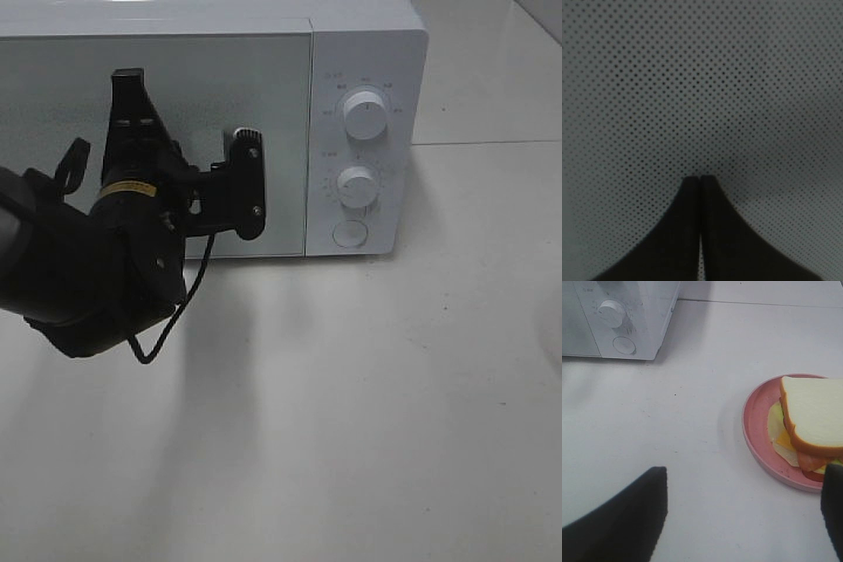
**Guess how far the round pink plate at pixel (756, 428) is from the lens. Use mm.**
436 millimetres.

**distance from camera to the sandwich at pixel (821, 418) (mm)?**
397 millimetres.

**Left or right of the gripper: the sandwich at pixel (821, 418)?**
Right.

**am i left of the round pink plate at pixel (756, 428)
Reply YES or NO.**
YES.

